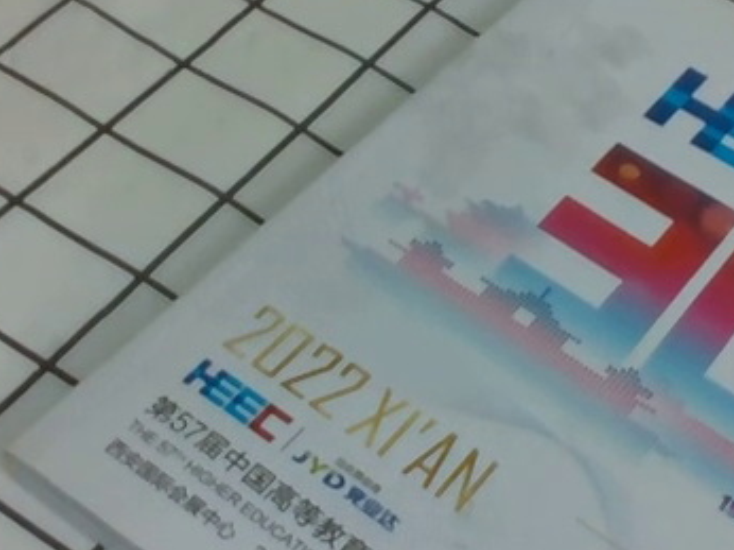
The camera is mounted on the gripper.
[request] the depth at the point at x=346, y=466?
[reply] 13 inches
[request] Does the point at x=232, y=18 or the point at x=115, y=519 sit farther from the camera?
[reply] the point at x=232, y=18
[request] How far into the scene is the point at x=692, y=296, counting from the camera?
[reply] 15 inches
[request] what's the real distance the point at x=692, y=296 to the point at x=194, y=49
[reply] 7 inches
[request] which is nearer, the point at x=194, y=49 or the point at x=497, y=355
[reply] the point at x=497, y=355
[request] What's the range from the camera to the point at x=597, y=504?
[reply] 13 inches
